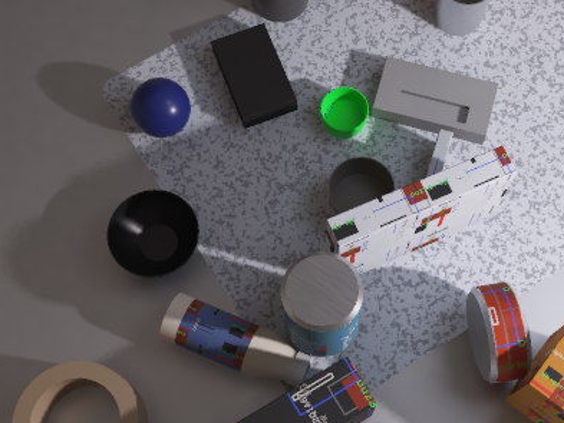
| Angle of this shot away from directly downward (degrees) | 19 |
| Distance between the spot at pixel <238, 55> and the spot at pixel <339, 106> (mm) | 110 |
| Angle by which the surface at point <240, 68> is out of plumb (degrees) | 90 |
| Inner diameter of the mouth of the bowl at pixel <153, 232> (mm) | 81 |
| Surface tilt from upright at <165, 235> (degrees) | 89 |
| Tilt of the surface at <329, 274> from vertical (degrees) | 90 |
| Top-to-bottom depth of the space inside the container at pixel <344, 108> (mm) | 21 |
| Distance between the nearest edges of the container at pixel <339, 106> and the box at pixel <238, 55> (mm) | 24 |
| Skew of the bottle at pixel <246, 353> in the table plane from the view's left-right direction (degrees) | 24 |
